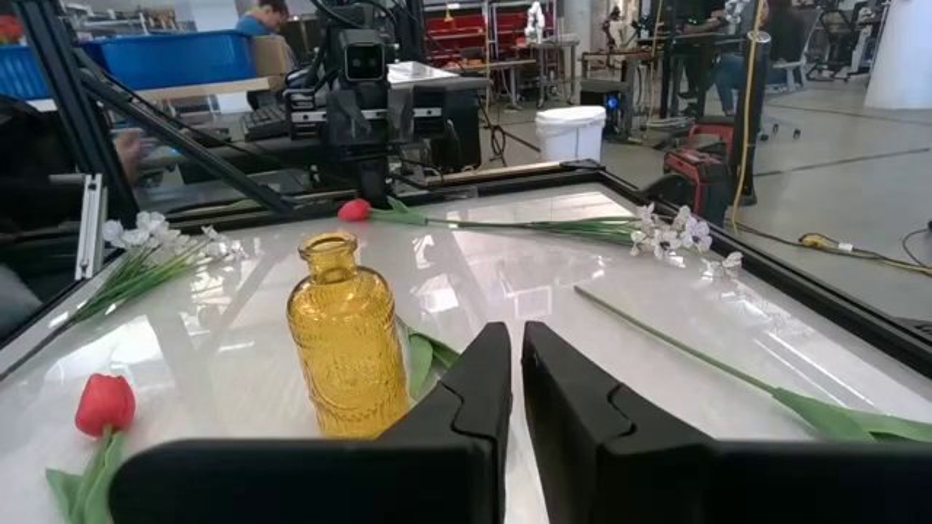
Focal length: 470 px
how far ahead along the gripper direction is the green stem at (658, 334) 22.8 cm
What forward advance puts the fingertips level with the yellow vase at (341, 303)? 14.5 cm
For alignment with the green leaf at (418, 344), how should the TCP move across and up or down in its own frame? Left by 5.4 cm, then down by 14.1 cm
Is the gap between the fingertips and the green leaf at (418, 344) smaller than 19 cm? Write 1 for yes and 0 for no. 0
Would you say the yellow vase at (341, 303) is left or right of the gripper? Left
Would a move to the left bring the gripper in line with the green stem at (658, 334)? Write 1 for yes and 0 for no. 0
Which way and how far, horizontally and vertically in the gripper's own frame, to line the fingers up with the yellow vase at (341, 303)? Left by 8.4 cm, then down by 5.8 cm
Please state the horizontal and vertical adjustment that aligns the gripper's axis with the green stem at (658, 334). Right by 13.5 cm, then down by 12.3 cm
